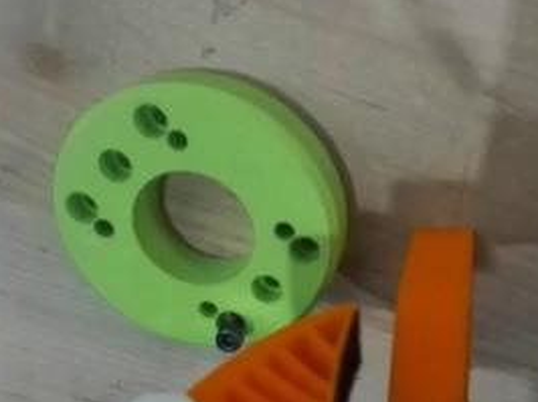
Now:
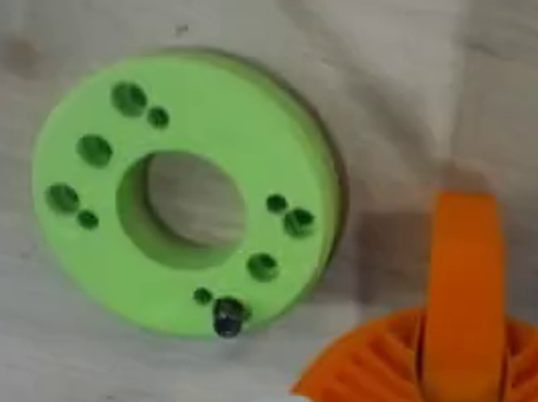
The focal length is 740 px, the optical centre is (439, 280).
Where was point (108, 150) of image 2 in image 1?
[127, 165]
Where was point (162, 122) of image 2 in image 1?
[181, 144]
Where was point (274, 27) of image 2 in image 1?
[296, 59]
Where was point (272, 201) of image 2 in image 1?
[280, 227]
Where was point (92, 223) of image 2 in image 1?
[108, 231]
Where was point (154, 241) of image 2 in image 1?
[166, 253]
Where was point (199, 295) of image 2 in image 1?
[204, 308]
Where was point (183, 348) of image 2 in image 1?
[186, 351]
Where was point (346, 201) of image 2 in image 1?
[353, 228]
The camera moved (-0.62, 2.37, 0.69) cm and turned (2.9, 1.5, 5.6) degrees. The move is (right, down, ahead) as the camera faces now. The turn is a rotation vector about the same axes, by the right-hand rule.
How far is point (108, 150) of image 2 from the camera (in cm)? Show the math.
In image 1: (127, 165)
Lens distortion: small
Corrected for the turn = (127, 165) rotated by (-2.9, -1.5, -5.6) degrees = (98, 234)
Shift in y = 234 - 150 = 84 px
Pixels from centre = 234 - 280 = -46 px
Depth = (focal length * move down - pixels from centre * move ahead) / shift = (740 * 2.37 - (-46) * 0.69) / 84 = (1753.8 - (-31.74)) / 84 = 1785.54 / 84 = 21.3 cm
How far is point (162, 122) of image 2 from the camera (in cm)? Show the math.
In image 1: (181, 144)
Lens distortion: small
Corrected for the turn = (181, 144) rotated by (-2.9, -1.5, -5.6) degrees = (151, 208)
Shift in y = 208 - 122 = 86 px
Pixels from centre = 208 - 280 = -72 px
Depth = (focal length * move down - pixels from centre * move ahead) / shift = (740 * 2.37 - (-72) * 0.69) / 86 = (1753.8 - (-49.68)) / 86 = 1803.48 / 86 = 21.0 cm
